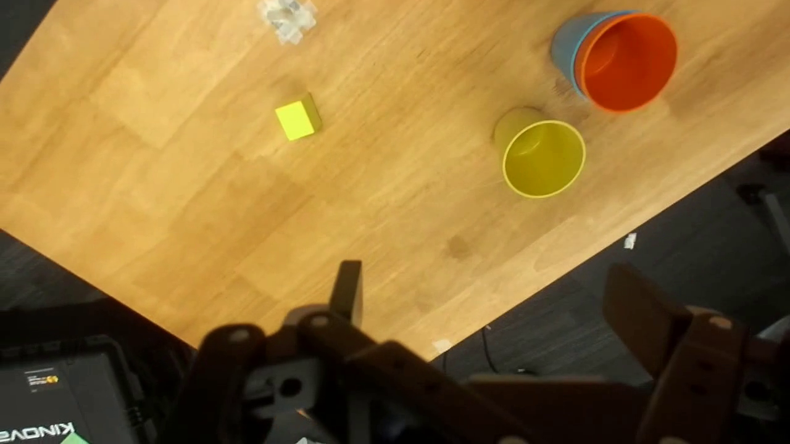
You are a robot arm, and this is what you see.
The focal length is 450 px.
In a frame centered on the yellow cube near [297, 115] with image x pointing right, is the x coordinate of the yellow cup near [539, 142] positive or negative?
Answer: positive
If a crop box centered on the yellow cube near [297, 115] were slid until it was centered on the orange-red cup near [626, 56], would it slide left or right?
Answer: right
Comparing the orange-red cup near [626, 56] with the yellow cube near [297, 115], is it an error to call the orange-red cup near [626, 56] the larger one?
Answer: no
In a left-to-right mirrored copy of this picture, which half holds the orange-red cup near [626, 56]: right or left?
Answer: left
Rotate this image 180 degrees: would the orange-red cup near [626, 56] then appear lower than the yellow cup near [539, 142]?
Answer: yes
